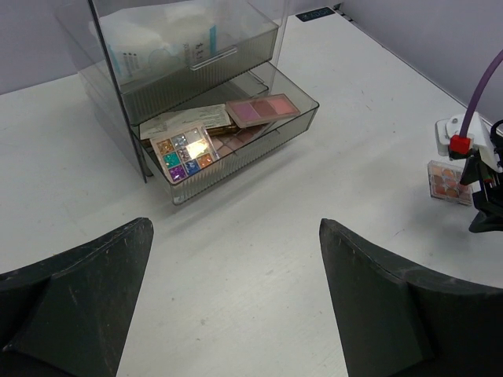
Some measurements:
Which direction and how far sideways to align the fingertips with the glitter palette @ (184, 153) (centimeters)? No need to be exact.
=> left by 7
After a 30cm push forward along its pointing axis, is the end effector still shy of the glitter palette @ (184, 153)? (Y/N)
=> N
